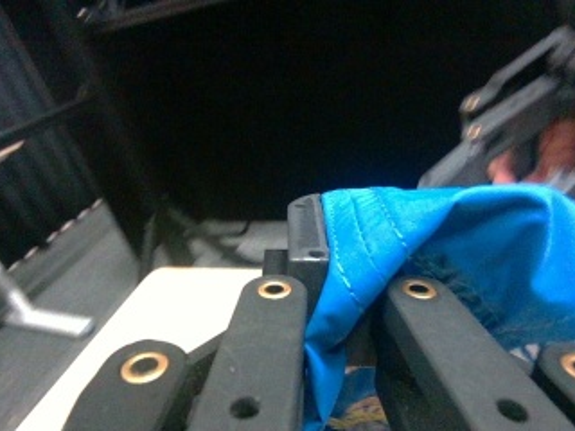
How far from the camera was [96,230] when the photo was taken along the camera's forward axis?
88.26 inches

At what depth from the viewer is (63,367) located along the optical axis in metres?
1.373

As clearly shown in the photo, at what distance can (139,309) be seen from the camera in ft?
1.911

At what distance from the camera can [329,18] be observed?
112.8cm

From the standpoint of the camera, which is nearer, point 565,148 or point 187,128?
point 565,148

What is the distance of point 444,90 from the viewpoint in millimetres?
1115

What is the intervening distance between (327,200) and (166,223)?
156.9 cm

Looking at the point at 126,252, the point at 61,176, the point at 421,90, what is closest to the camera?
the point at 421,90

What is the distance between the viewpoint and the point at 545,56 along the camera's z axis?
191mm

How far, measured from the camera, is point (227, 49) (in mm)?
1285

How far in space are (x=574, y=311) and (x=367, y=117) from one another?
1.239 m

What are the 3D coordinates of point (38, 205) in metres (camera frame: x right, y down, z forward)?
(-1.363, -0.054, 2.122)

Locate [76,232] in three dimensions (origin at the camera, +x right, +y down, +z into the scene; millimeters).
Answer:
(-1237, 100, 2275)

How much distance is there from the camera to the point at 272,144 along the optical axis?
4.735 ft

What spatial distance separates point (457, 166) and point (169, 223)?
1.513 m

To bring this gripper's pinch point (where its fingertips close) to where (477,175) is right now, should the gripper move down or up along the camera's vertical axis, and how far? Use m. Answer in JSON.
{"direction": "up", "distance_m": 0.026}

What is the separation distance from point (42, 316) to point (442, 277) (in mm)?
1857

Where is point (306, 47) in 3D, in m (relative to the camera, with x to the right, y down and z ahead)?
(0.058, -0.517, 1.200)

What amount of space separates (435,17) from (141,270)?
132.3cm

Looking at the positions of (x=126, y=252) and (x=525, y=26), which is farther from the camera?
(x=126, y=252)

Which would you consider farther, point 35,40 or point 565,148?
point 35,40

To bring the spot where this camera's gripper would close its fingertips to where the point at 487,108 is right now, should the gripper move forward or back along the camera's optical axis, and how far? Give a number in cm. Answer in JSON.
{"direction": "forward", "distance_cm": 8.6}

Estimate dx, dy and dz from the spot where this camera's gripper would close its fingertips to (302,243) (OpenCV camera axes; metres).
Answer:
(-0.006, -0.002, -0.028)

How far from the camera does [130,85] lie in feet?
4.514

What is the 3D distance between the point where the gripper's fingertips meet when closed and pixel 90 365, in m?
0.509

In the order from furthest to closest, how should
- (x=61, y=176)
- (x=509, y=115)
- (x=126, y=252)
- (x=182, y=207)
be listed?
(x=61, y=176) → (x=126, y=252) → (x=182, y=207) → (x=509, y=115)

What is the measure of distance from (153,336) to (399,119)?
986mm
